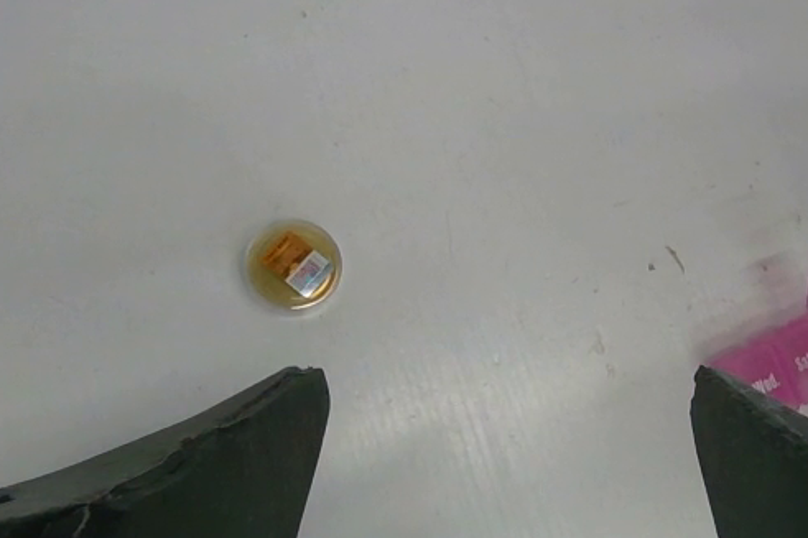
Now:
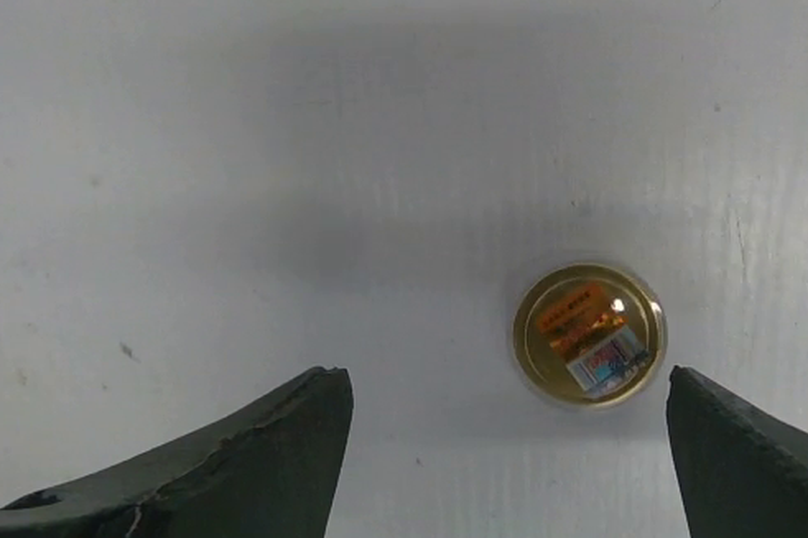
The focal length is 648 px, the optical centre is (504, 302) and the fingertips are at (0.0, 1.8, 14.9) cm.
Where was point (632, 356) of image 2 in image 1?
[323, 267]
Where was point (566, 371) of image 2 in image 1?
[286, 284]
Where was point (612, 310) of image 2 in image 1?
[306, 243]
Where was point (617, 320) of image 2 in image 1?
[309, 247]
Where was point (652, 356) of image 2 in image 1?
[335, 265]
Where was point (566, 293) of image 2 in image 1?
[275, 240]
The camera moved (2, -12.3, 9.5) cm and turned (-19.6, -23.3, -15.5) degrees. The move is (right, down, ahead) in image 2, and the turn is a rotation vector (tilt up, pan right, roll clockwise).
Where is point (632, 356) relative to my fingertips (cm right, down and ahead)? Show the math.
Match in image 1: (323, 267)
Lens distortion: small
With the camera's turn undone = (323, 267) rotated by (19.6, 23.3, 15.5) degrees = (636, 20)
Shift in y = 20 − 356 = -336 px
Pixels from centre = 20 − 302 = -282 px
Depth = (focal length × move down − pixels from centre × move ahead) / shift = (648 × (-12.3) − (-282) × 9.5) / (-336) = (-7970.4 − (-2679)) / (-336) = -5291.4 / (-336) = 15.7 cm
Right of the camera = (x − centre x) × depth / focal length = (632 − 504) × 15.7 / 648 = 3.1 cm
Down from the camera = (y − centre y) × depth / focal length = (356 − 302) × 15.7 / 648 = 1.3 cm
Offset = (right, down, depth) − fingertips = (3.1, 1.3, 15.7) − (0.0, 1.8, 14.9) = (3.1, -0.5, 0.8) cm
Between the fingers? maybe
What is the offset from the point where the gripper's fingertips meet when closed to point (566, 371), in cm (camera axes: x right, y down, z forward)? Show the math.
Match in image 1: (286, 284)
Lens distortion: small
With the camera's turn undone = (286, 284) rotated by (19.6, 23.3, 15.5) degrees = (595, 32)
Shift in y = 32 − 371 = -339 px
Pixels from centre = 32 − 302 = -270 px
Depth = (focal length × move down − pixels from centre × move ahead) / shift = (648 × (-12.3) − (-270) × 9.5) / (-339) = (-7970.4 − (-2565)) / (-339) = -5405.4 / (-339) = 15.9 cm
Right of the camera = (x − centre x) × depth / focal length = (566 − 504) × 15.9 / 648 = 1.5 cm
Down from the camera = (y − centre y) × depth / focal length = (371 − 302) × 15.9 / 648 = 1.7 cm
Offset = (right, down, depth) − fingertips = (1.5, 1.7, 15.9) − (0.0, 1.8, 14.9) = (1.5, -0.1, 1.0) cm
Between the fingers? maybe
